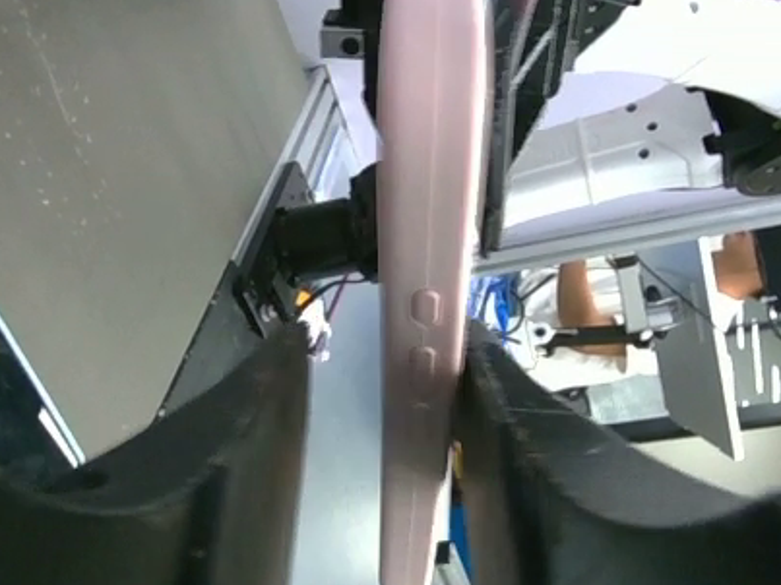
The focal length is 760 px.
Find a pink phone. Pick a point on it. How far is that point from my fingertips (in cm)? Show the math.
Where the fingertips would meet: pixel (377, 337), depth ≈ 14.9 cm
Pink phone: pixel (437, 24), depth ≈ 9.2 cm
Ahead = object depth - fingertip depth = 9.2 - 14.9 = -5.7 cm
Right of the fingertips ≈ 0.7 cm
Down from the fingertips ≈ -4.5 cm
Total distance = √(ahead² + right² + down²) = √((-5.7)² + 0.7² + (-4.5)²) = 7.3 cm
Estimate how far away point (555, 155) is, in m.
0.53
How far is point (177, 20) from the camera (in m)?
0.54
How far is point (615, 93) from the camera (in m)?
0.78
